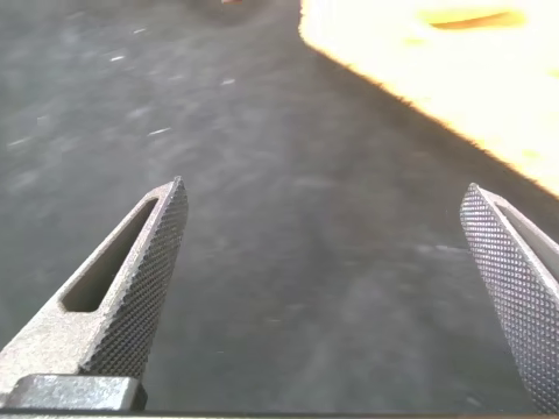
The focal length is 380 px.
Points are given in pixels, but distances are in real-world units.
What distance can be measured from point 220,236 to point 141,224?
0.522 ft

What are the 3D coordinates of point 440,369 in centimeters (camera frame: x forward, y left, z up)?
(22.1, -9.7, -9.6)

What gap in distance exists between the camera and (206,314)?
0.826 ft

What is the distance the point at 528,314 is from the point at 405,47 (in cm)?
22.0

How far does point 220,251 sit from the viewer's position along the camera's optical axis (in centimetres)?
26.9

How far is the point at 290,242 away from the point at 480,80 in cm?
16.3

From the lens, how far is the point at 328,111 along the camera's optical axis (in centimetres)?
30.5

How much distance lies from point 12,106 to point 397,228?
354mm

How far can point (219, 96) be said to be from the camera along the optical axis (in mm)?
326

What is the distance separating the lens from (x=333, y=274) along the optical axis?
254 millimetres

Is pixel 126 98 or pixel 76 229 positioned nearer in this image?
pixel 76 229

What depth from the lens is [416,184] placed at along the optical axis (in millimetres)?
271

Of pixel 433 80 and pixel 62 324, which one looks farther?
pixel 433 80

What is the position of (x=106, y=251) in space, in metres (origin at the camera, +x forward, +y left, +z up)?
(0.102, 0.046, -0.011)

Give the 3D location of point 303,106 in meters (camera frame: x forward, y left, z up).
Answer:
(0.310, -0.020, 0.084)

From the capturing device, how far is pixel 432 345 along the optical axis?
22.7 centimetres

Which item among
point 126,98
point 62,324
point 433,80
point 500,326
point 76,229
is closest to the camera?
point 62,324

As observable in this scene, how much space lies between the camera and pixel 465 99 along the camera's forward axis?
256mm

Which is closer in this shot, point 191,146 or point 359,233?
point 359,233

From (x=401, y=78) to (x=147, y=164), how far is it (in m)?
0.210

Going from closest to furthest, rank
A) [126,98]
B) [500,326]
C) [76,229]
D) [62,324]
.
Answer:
[62,324]
[500,326]
[76,229]
[126,98]

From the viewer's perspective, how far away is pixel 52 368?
0.074 meters

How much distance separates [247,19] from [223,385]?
0.316 metres
